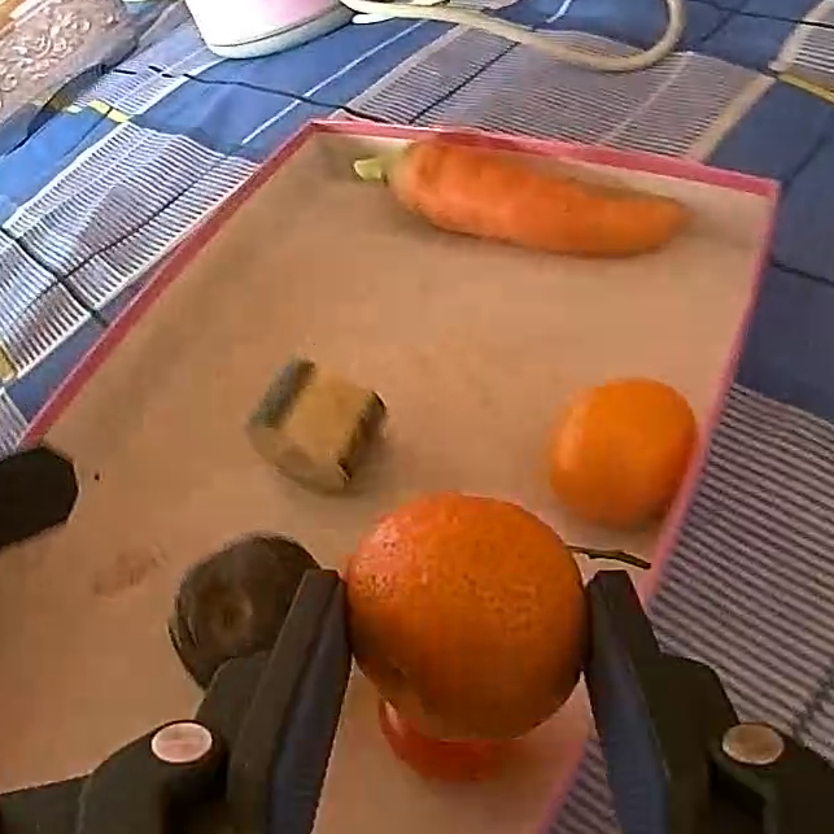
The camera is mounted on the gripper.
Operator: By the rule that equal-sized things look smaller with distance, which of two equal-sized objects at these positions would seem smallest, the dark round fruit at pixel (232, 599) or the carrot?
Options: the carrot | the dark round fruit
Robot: the carrot
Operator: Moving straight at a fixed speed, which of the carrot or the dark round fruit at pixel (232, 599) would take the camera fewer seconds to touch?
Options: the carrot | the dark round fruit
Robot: the dark round fruit
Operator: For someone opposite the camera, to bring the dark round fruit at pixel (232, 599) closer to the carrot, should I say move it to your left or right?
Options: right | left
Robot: left
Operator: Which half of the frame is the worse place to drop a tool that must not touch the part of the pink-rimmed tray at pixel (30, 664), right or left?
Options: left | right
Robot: left
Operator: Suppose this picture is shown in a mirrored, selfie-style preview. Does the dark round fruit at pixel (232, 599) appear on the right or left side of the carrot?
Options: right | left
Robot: right
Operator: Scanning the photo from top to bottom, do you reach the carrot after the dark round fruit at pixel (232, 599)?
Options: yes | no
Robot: no
